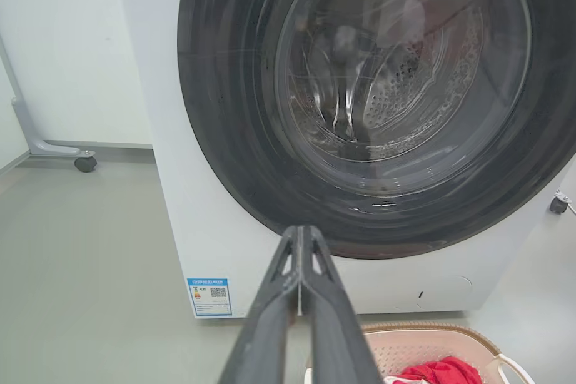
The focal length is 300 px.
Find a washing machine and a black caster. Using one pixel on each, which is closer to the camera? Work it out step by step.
Washing machine: at (373, 112), depth ≈ 41.6 cm
Black caster: at (84, 162), depth ≈ 112.5 cm
Depths: 41.6 < 112.5
Answer: washing machine
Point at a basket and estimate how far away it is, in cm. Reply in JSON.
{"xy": [409, 344], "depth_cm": 49.2}
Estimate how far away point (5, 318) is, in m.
0.602
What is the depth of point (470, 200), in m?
0.443
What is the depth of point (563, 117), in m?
0.370
